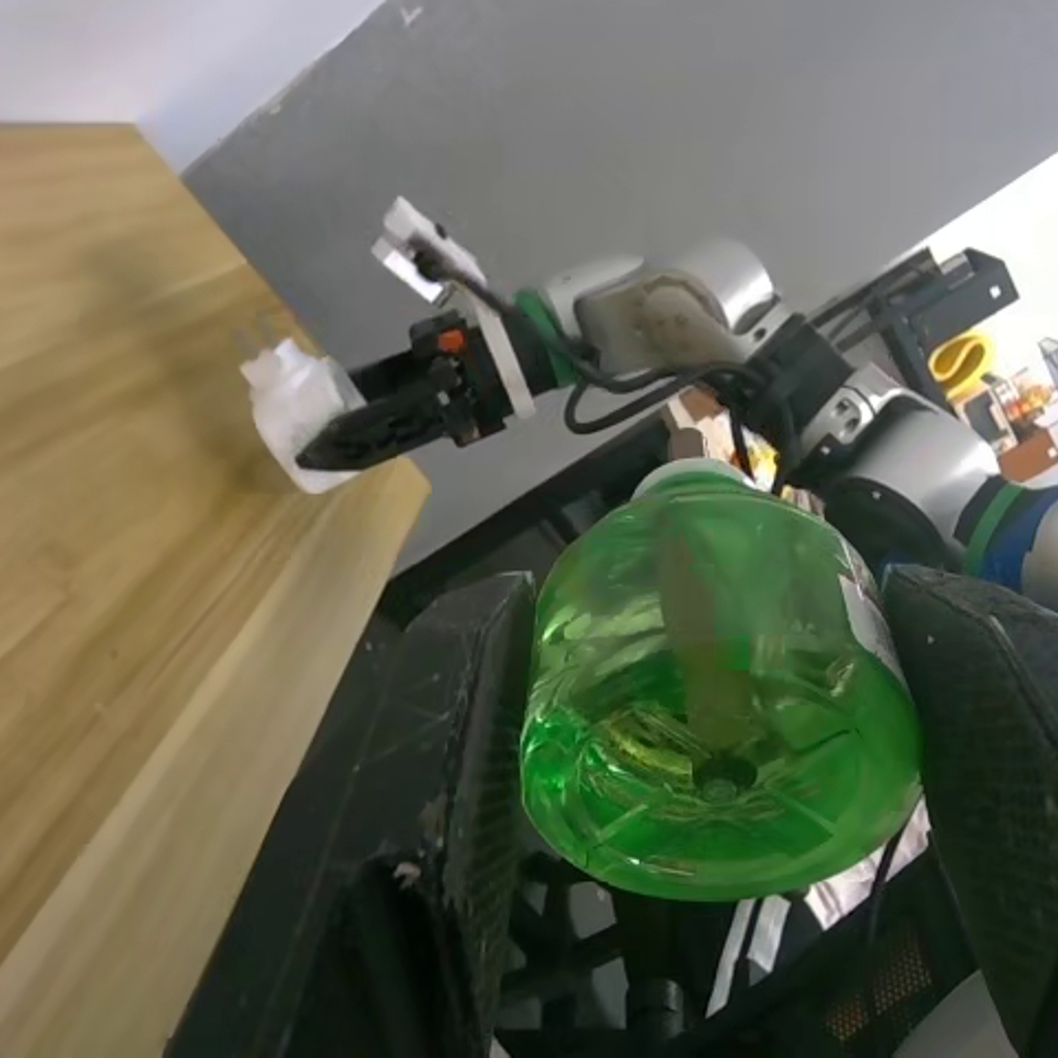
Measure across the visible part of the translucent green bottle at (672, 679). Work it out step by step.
Real size ~ 3.6 cm
Opposite edges: (534, 679), (900, 679)
Apparent size = 900 - 534 = 366 px
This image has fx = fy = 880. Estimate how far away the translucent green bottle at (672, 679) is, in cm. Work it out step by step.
Depth = focal length * real size / apparent size = 880 * 3.6 / 366 = 8.7 cm
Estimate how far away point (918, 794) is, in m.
0.092
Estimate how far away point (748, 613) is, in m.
0.085
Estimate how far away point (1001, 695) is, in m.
0.071
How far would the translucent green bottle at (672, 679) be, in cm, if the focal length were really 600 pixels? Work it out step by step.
Depth = focal length * real size / apparent size = 600 * 3.6 / 366 = 5.9 cm
